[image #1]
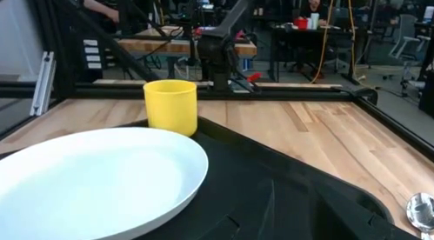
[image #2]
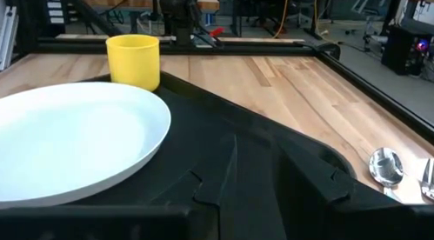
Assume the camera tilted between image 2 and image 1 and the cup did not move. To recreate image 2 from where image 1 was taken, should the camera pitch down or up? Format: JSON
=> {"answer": "down"}
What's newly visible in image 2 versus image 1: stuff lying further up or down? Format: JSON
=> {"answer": "down"}
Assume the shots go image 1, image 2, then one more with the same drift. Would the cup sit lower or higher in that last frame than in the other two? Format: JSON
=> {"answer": "higher"}
